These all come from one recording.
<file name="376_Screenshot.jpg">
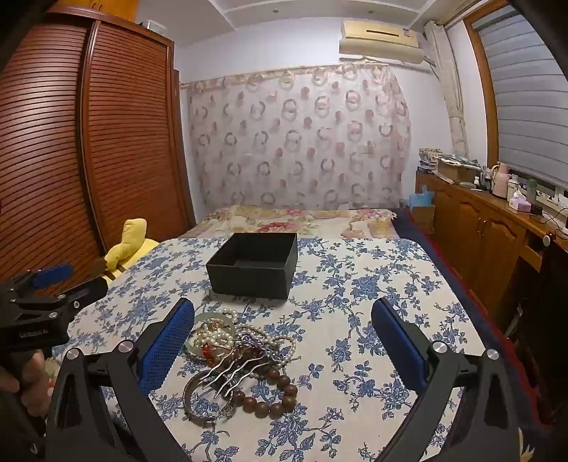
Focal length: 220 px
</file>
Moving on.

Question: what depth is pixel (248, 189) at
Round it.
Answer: Roughly 90in.

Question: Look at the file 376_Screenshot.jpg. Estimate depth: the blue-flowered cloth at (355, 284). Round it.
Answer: Approximately 14in.

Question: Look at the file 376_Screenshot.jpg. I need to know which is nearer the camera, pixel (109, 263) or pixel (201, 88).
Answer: Pixel (109, 263) sits closer.

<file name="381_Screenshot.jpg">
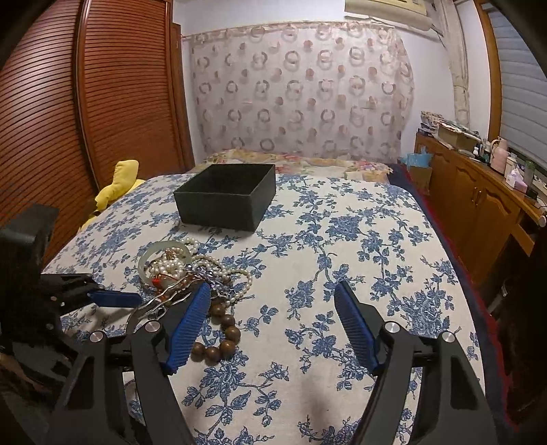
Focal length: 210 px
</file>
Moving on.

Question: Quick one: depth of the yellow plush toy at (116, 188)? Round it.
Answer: 23in.

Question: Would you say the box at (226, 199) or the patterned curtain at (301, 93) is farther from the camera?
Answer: My answer is the patterned curtain.

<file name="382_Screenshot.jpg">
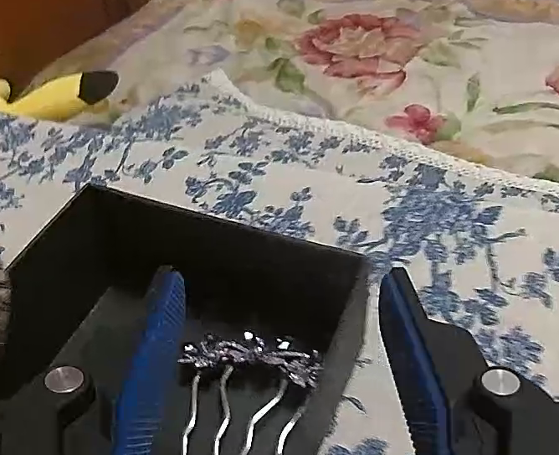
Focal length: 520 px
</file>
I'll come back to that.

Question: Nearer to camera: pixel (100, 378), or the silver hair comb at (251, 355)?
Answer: That's pixel (100, 378).

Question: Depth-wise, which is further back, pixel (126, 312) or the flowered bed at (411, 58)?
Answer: It would be the flowered bed at (411, 58).

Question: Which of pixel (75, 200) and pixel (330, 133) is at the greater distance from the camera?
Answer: The more distant is pixel (330, 133).

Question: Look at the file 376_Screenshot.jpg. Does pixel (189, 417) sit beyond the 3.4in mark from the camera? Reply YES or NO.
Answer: YES

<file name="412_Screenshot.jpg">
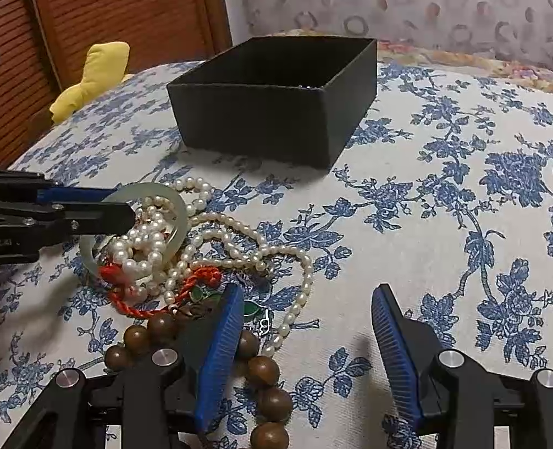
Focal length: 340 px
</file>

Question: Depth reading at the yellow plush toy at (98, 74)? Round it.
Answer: Depth: 24in.

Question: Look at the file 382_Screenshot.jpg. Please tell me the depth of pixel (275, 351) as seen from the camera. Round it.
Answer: 8in.

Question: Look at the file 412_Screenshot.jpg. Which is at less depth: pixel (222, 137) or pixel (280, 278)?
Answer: That's pixel (280, 278).

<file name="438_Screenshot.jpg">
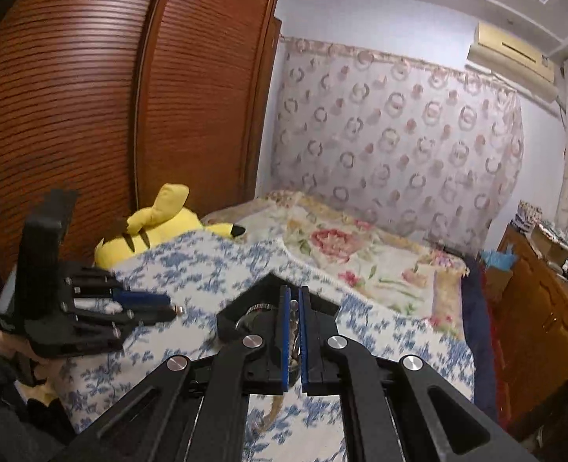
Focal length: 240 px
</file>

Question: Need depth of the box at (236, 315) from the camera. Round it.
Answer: Maybe 13in.

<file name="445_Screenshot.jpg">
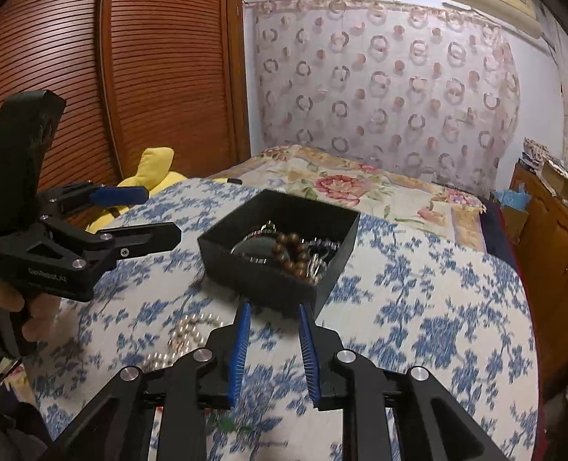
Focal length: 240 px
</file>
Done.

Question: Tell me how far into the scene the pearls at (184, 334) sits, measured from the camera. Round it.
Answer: About 8in.

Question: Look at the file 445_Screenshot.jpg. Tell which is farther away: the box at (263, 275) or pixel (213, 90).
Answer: Farther: pixel (213, 90)

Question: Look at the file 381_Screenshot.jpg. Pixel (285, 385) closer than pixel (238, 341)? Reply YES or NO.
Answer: YES

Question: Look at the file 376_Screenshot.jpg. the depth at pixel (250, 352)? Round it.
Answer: The camera is 9in from pixel (250, 352).

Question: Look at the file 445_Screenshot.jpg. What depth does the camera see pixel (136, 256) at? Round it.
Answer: About 5in.

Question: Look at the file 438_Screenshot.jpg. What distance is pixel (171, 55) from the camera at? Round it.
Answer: 27in or so.

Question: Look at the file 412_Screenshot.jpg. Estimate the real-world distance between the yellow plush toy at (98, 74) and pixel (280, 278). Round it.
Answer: Close to 27in.

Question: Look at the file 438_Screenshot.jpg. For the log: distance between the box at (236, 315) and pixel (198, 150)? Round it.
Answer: 38in or so.

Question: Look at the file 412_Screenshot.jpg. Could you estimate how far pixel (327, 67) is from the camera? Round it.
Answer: 11in, roughly.

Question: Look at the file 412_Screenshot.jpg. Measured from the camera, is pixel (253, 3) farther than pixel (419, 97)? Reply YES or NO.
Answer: YES

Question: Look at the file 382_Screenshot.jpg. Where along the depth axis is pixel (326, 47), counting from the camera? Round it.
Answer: Maybe 39in.

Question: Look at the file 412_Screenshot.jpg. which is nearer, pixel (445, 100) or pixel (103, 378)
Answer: Pixel (103, 378) is closest.

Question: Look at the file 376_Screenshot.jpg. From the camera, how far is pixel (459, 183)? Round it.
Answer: Its depth is about 49in.

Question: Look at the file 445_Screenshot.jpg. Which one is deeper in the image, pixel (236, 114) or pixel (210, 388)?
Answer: Farther: pixel (236, 114)

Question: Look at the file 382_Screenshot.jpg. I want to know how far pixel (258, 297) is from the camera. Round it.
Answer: It's about 8in away.

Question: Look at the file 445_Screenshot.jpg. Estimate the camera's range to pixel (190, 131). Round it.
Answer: Around 41in.

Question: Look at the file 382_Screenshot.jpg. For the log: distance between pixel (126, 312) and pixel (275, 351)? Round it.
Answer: Looks like 3in.

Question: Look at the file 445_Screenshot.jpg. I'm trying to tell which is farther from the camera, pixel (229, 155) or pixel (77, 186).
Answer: Pixel (229, 155) is further away.

